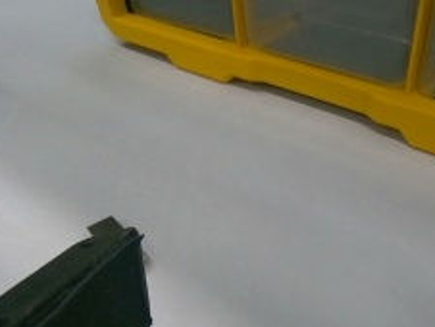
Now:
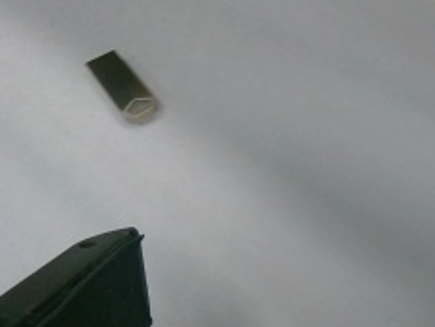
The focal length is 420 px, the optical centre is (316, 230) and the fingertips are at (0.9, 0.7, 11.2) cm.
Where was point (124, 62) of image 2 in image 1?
[120, 225]
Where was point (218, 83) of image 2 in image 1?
[200, 241]
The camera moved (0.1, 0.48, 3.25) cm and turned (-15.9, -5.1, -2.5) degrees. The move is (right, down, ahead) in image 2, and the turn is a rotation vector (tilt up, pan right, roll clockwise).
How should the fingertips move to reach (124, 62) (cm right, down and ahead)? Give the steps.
In image 1: (120, 225)
Lens distortion: small, but there's too little parallax to triangulate reliably
Depth by eye ~ 15.7 cm
Right of the camera = (x - centre x) * depth / focal length = (124 - 316) * 15.7 / 420 = -7.2 cm
Down from the camera = (y - centre y) * depth / focal length = (62 - 230) * 15.7 / 420 = -6.3 cm
From the fingertips = (right, down, depth) - fingertips = (-7.2, -6.3, 15.7) - (0.9, 0.7, 11.2) = (-8.1, -7.0, 4.5) cm
Between the fingers? no
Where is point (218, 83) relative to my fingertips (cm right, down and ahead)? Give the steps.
In image 1: (200, 241)
Lens distortion: small
Without the rotation = (200, 241) rotated by (15.9, 5.1, 2.5) degrees = (239, 119)
Disparity in y = 119 - 83 = 36 px
Pixels from centre = 119 - 230 = -111 px
Depth = (focal length * move down - pixels from centre * move ahead) / disparity = (420 * 0.48 - (-111) * 3.25) / 36 = (201.6 - (-360.75)) / 36 = 562.35 / 36 = 15.6 cm
Right of the camera = (x - centre x) * depth / focal length = (218 - 316) * 15.6 / 420 = -3.6 cm
Down from the camera = (y - centre y) * depth / focal length = (83 - 230) * 15.6 / 420 = -5.5 cm
From the fingertips = (right, down, depth) - fingertips = (-3.6, -5.5, 15.6) - (0.9, 0.7, 11.2) = (-4.5, -6.2, 4.4) cm
Between the fingers? no
